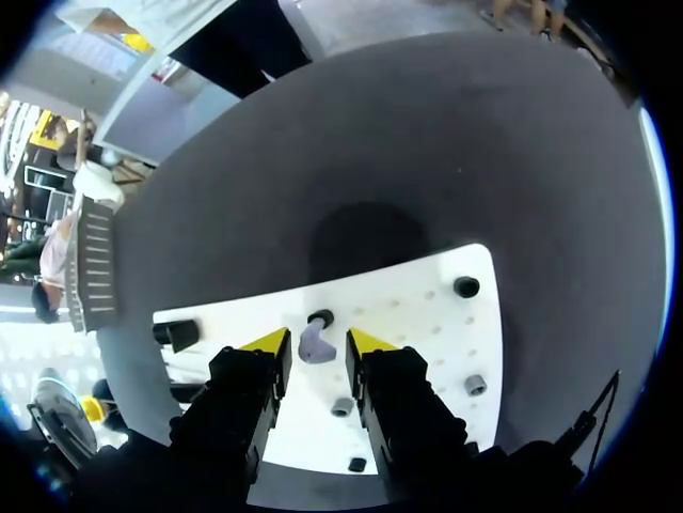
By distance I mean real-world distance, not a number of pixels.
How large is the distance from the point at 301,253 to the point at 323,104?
11.4 cm

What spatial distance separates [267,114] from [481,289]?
0.202 metres

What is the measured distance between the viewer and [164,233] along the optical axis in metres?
0.197

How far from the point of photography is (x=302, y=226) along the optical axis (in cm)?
14.3

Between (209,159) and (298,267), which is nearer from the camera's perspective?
(298,267)

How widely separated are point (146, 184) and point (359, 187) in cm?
29.3

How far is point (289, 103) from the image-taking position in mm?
158

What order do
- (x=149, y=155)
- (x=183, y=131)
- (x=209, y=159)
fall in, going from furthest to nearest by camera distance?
1. (x=183, y=131)
2. (x=149, y=155)
3. (x=209, y=159)

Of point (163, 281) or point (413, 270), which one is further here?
point (163, 281)

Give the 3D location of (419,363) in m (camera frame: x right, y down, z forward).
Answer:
(0.035, 0.043, 0.073)

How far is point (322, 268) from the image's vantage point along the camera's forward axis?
0.136 meters

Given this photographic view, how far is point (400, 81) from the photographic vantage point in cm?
12.8

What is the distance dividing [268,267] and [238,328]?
0.051 m

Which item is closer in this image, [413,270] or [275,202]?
[413,270]

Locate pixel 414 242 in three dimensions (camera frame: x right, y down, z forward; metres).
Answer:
(0.048, -0.004, 0.120)

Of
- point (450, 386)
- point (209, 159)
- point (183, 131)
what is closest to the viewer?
point (450, 386)

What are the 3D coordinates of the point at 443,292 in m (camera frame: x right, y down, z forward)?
(0.060, 0.022, 0.106)

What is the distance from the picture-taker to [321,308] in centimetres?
12.8

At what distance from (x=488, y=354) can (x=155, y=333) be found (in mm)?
252

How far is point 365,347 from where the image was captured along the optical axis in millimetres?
88

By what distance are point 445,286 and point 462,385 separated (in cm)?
6.0

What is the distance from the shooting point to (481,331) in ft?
0.313

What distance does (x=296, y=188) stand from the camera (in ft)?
0.482
